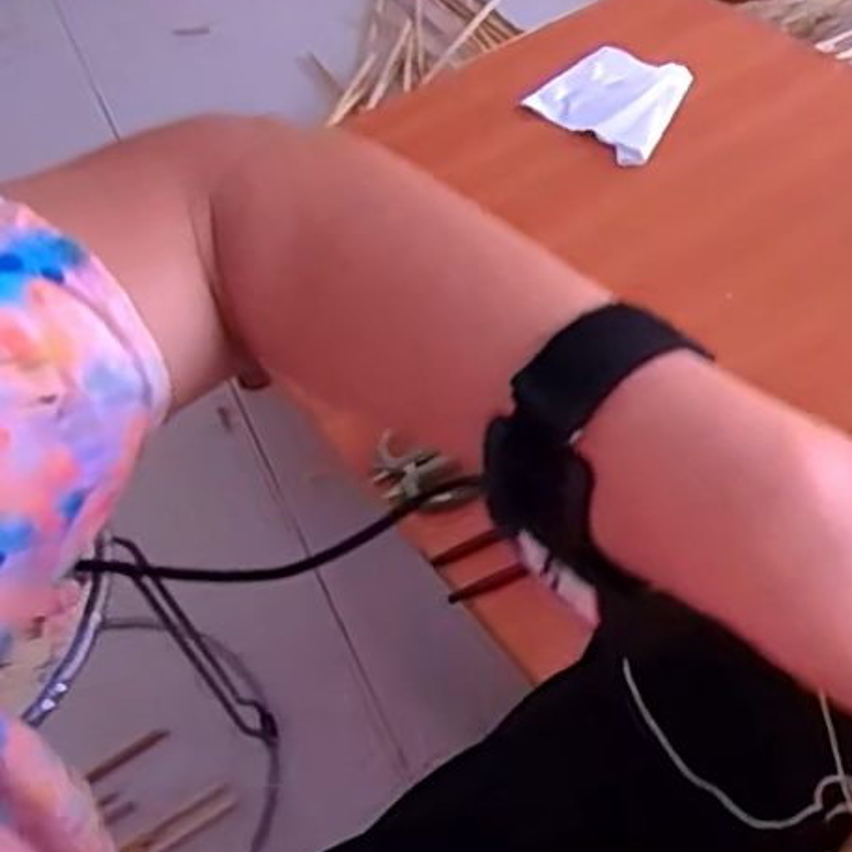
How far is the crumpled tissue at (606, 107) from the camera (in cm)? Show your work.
Edges: (537, 88), (651, 156)
True size ≈ 15.1 cm
Apparent size = √((651 − 537)² + (156 − 88)²) = 133 px
Focal length ≈ 1080 px
Distance = focal length × true size / apparent size = 1080 × 15.1 / 133 = 122.6 cm
